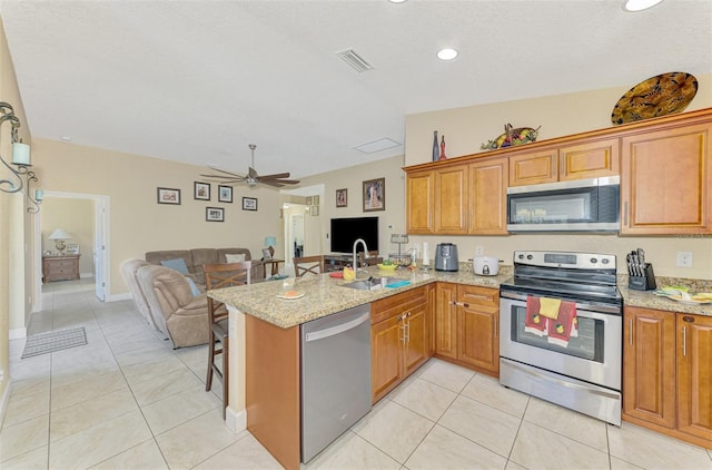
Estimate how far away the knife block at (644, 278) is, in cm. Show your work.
Edges: (628, 279), (655, 279)
True span ≈ 21.1 cm
Span in pixels = 655 − 628 = 27 px
Focal length ≈ 280 px
Distance from the camera = focal length × true span ÷ span in pixels = 280 × 21.1 ÷ 27 = 218.8 cm
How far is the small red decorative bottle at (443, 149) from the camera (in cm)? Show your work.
Edges: (442, 135), (443, 160)
True span ≈ 29.1 cm
Span in pixels = √((443 − 442)² + (160 − 135)²) = 25 px
Distance from the camera = focal length × true span ÷ span in pixels = 280 × 29.1 ÷ 25 = 325.9 cm
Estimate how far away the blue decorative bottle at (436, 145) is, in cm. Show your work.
Edges: (435, 130), (435, 161)
True span ≈ 36.7 cm
Span in pixels = 161 − 130 = 31 px
Distance from the camera = focal length × true span ÷ span in pixels = 280 × 36.7 ÷ 31 = 331.5 cm
